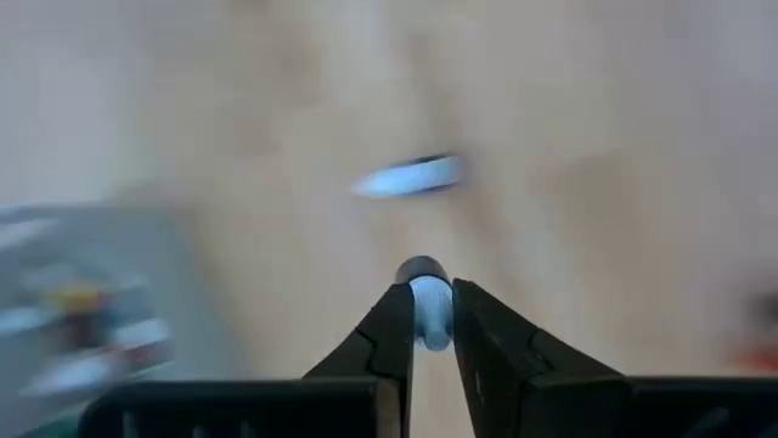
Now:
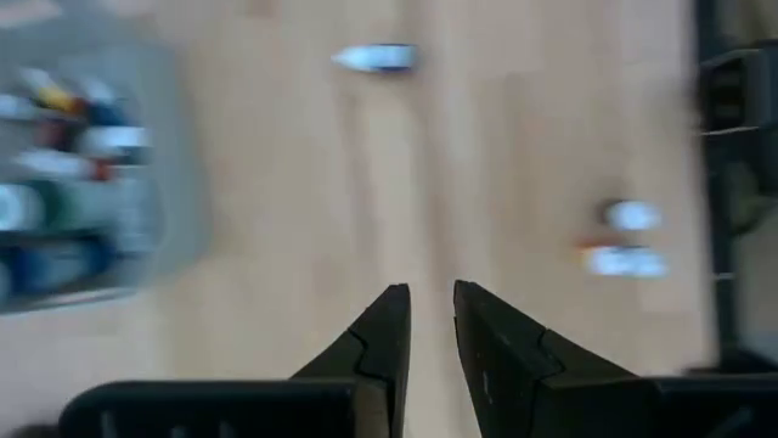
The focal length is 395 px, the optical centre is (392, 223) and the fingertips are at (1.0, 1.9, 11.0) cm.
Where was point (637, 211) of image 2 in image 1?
out of view
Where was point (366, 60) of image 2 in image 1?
[397, 184]
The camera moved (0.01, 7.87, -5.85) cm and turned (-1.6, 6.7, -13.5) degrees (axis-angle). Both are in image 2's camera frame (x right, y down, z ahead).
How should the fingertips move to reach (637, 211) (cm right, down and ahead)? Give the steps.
Match in image 1: out of view, so can't triangulate
Depth by eye: about 24.2 cm
Right of the camera: about 15.2 cm
Down from the camera: about -0.8 cm
Offset = (right, down, depth) - fingertips = (15.2, -0.8, 24.2) - (1.0, 1.9, 11.0) = (14.2, -2.7, 13.2) cm
Would the fingertips close on that exact spot? no
